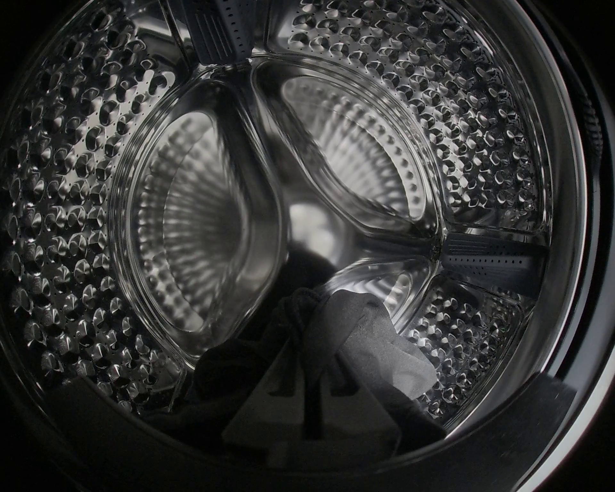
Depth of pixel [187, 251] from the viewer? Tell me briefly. About 171 mm.
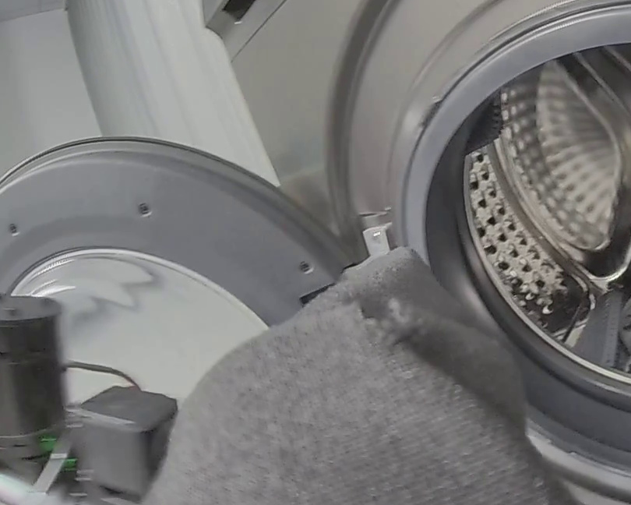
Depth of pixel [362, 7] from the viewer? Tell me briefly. About 206 mm.
